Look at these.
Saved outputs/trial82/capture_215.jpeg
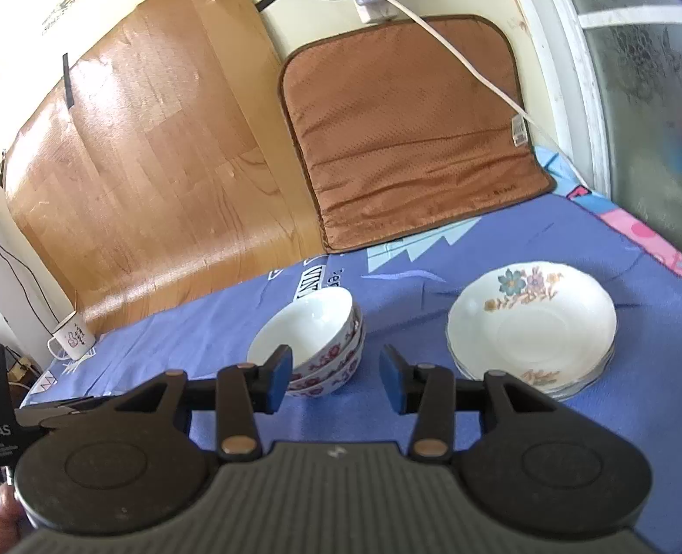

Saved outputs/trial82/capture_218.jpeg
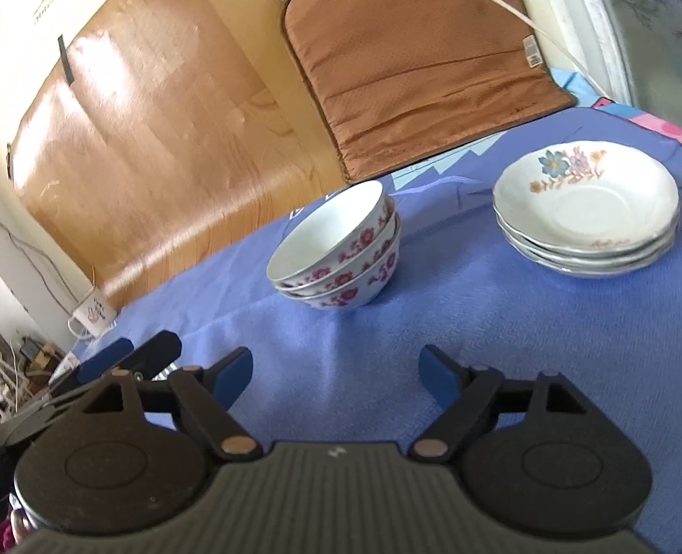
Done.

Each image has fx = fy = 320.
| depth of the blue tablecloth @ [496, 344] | 13.9 cm |
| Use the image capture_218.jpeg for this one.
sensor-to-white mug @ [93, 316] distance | 54.5 cm |
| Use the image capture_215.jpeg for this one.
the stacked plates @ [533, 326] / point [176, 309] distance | 54.5 cm |
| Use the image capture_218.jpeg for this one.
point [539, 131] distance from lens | 28.5 cm |
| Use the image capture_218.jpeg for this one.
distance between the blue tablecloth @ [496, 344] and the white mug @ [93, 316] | 73.0 cm |
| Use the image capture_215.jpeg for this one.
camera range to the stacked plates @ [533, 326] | 19.2 cm |
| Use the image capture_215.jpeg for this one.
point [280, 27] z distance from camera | 37.6 cm |
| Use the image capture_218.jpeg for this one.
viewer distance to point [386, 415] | 14.0 cm |
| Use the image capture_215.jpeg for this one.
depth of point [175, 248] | 56.7 cm |
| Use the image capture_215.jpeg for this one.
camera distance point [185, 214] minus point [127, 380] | 16.7 cm |
